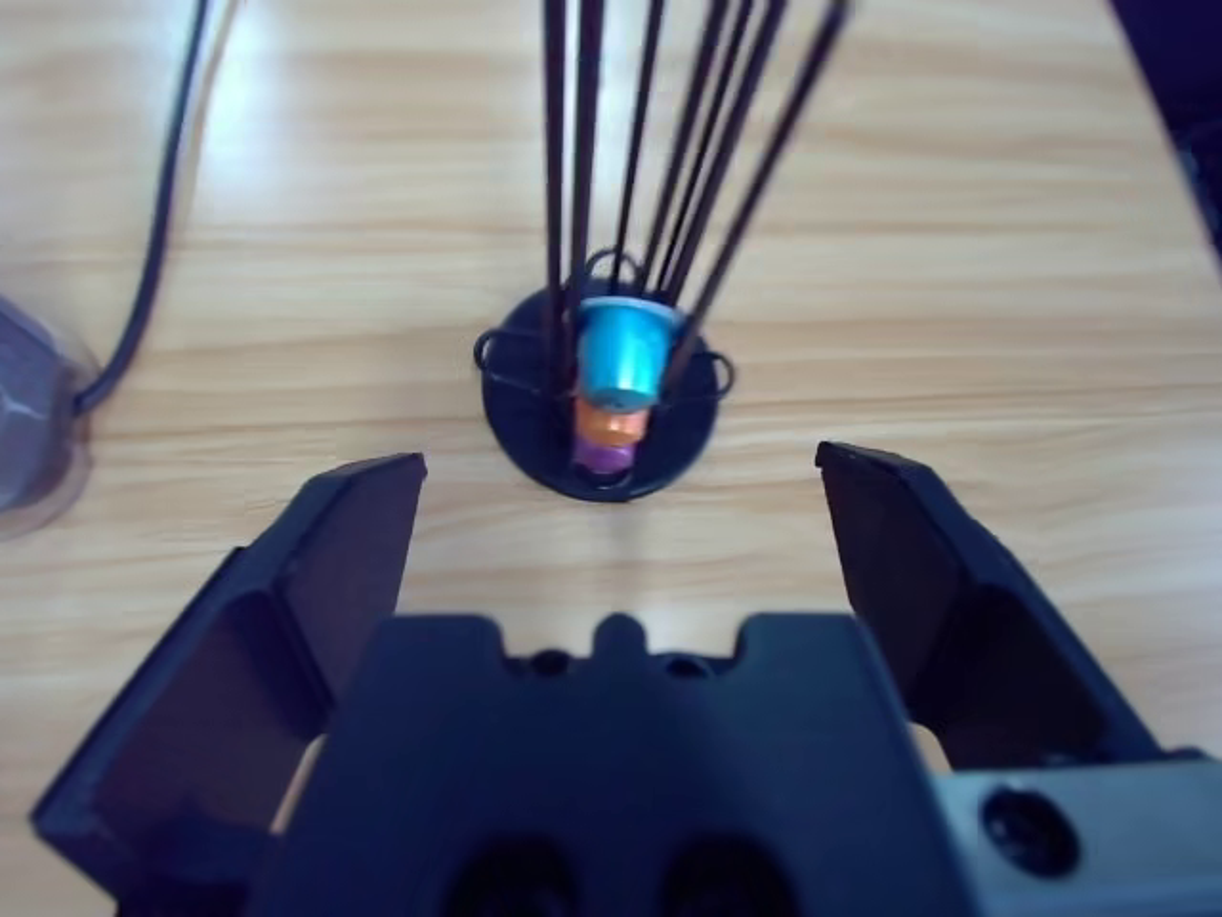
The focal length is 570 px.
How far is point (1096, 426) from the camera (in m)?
0.302
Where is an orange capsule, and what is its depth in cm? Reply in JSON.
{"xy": [604, 428], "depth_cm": 19.4}
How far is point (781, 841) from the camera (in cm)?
4.1
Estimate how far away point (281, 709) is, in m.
0.077
